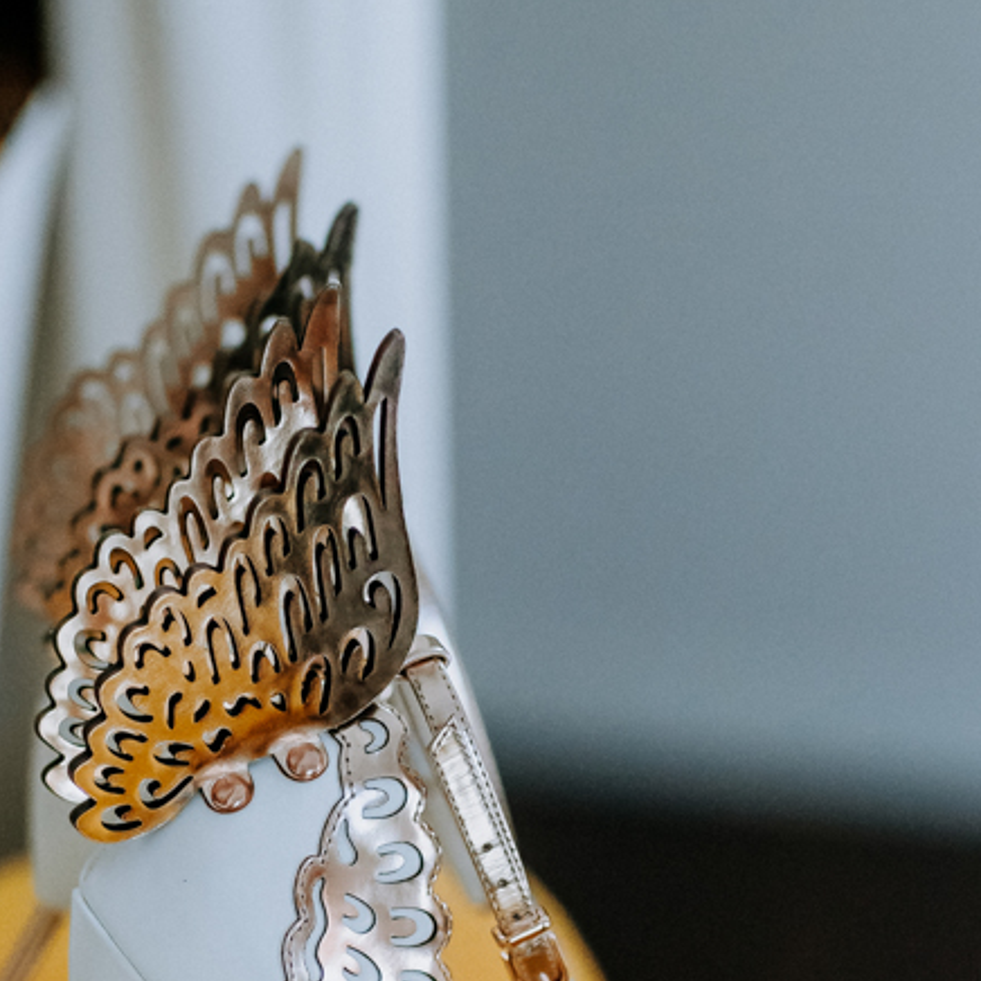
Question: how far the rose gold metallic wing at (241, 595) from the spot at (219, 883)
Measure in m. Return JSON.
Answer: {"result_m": 0.057}

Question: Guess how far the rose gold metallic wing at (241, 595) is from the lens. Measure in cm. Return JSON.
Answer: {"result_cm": 46.9}

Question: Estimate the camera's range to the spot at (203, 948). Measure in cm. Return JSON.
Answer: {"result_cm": 47.1}

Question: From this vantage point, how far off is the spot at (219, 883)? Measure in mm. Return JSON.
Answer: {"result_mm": 472}

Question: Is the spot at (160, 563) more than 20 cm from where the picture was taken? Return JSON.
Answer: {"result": true}

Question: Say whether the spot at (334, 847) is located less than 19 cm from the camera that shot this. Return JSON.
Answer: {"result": false}

